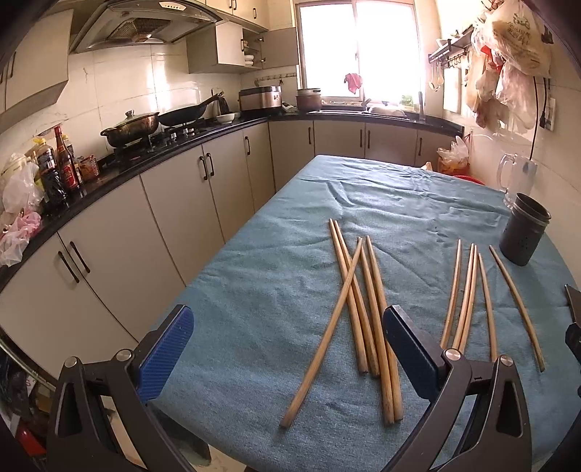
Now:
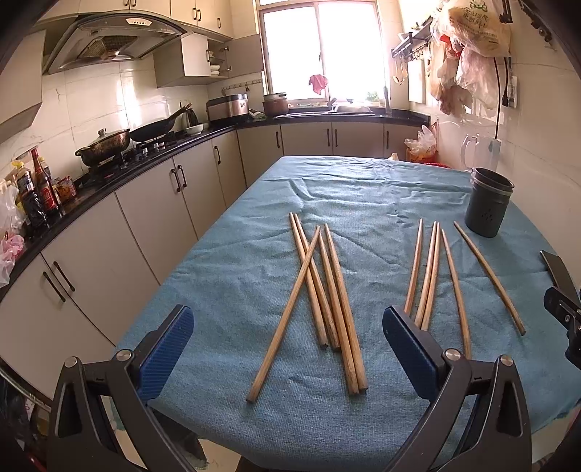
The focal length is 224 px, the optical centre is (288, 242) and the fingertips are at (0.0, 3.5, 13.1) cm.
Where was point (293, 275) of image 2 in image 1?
[334, 291]
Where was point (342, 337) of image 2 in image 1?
[382, 364]
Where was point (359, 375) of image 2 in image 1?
[396, 405]
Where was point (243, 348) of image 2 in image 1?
[278, 368]
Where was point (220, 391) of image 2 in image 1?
[252, 413]
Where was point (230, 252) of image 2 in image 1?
[266, 258]
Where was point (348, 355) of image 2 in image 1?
[387, 383]
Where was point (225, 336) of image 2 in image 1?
[259, 353]
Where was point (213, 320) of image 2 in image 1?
[246, 333]
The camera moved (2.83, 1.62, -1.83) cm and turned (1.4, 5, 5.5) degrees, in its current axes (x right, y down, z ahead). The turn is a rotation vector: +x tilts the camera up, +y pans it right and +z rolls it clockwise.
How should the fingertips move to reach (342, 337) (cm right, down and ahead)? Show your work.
In image 1: (382, 364)
Lens distortion: too large to triangulate
Depth ~ 17.4 cm
Right of the camera ~ 4.6 cm
Down from the camera ~ 8.1 cm
Offset = (right, down, depth) - fingertips = (4.6, 8.1, 17.4) - (0.0, 3.5, 13.1) = (4.6, 4.6, 4.3) cm
Between the fingers? no
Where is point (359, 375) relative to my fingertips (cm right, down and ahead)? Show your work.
In image 1: (396, 405)
Lens distortion: too large to triangulate
Depth ~ 14.2 cm
Right of the camera ~ 5.4 cm
Down from the camera ~ 10.2 cm
Offset = (right, down, depth) - fingertips = (5.4, 10.2, 14.2) - (0.0, 3.5, 13.1) = (5.4, 6.7, 1.1) cm
Between the fingers? no
